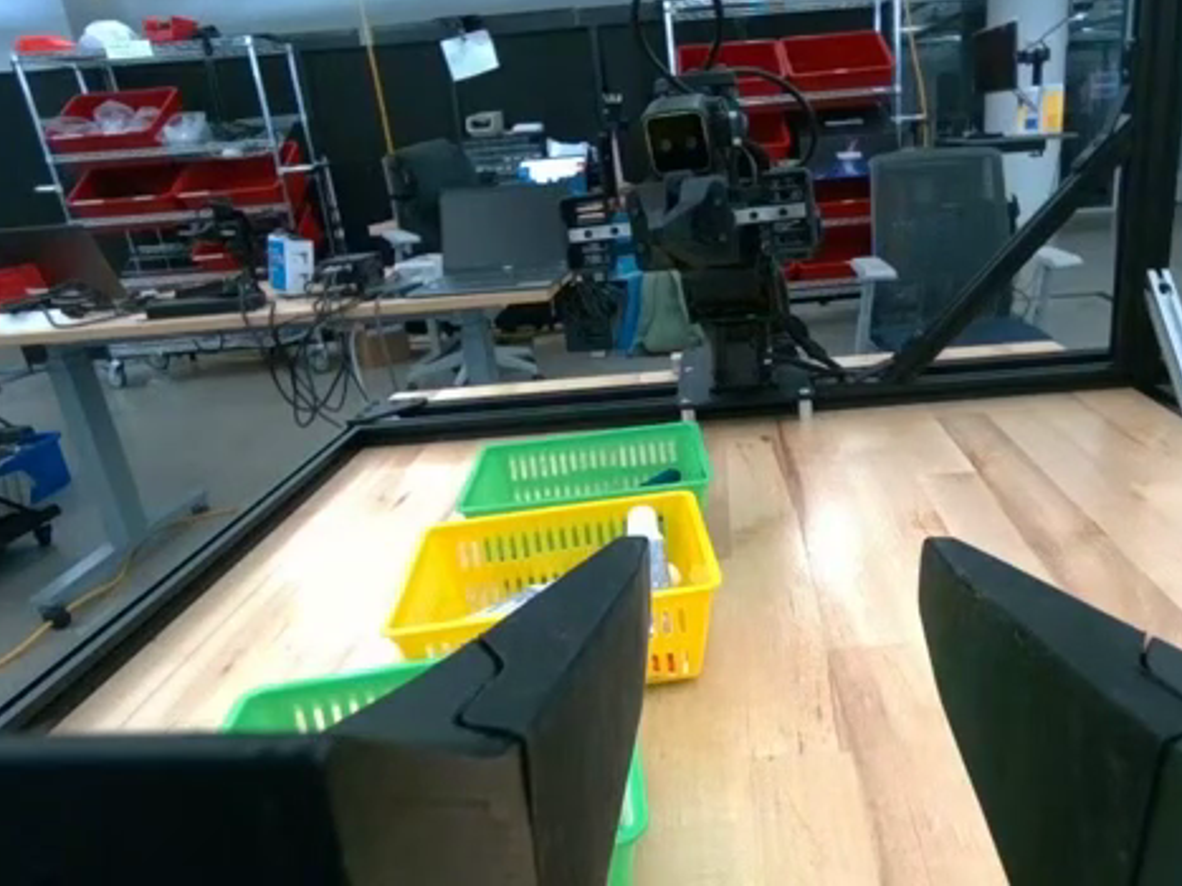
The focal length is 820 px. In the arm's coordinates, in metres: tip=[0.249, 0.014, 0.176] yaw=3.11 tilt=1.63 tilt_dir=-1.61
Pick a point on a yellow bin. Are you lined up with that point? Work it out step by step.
Yellow bin: pixel (492, 555)
Going straight down, the gripper lands: below the image
Gap right in the image ≈ -0.148 m
Gap up in the image ≈ 0.323 m
Image right, in the arm's axes = (cos(yaw), sin(yaw)) = (cos(3.11), sin(3.11)) = (-1.000, 0.032)
Image up, in the arm's axes = (-sin(yaw), cos(yaw)) = (-0.032, -1.000)
Move = gap right × image right + gap up × image up = -0.148 × (-1.000, 0.032) + 0.323 × (-0.032, -1.000) = (0.138, -0.328) m
Goal = tip + move = (0.249, 0.014) + (0.138, -0.328) = (0.387, -0.314) m
Distance to move = √(0.138² + (-0.328)²) = 0.356 m
Lined up (within 0.02 m)? 0.356 ≥ 0.02, so no
